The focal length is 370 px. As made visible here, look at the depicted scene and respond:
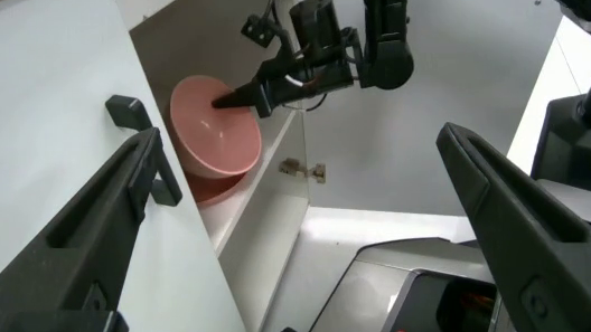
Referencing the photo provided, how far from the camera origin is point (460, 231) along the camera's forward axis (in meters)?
0.949

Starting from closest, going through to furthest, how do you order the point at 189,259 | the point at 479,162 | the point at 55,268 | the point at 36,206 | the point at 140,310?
the point at 55,268
the point at 479,162
the point at 36,206
the point at 140,310
the point at 189,259

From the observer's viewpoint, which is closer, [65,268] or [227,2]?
[65,268]

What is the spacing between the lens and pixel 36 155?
0.184 m

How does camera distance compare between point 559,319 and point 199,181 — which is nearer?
point 559,319

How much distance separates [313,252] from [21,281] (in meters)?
0.870

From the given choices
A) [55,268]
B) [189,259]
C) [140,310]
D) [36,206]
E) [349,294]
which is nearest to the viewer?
[55,268]

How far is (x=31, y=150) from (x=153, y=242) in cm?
13.5

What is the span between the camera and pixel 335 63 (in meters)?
0.455

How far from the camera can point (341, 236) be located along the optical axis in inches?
37.11

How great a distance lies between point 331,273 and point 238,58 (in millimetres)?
533

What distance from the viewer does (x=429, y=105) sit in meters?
0.673

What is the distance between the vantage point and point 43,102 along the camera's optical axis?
0.604 feet

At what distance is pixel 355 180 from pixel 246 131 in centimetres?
35.0

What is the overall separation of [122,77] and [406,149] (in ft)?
1.990

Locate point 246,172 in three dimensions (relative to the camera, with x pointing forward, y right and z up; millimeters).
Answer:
(524, -71, -10)

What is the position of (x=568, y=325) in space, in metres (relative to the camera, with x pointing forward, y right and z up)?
(0.076, 0.055, -0.032)

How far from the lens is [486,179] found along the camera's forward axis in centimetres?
10.6

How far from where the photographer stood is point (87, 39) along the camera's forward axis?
208mm

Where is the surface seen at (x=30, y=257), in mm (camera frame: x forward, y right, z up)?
(73, -55, -19)

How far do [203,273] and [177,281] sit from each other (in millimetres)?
53

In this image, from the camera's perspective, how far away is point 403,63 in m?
0.444
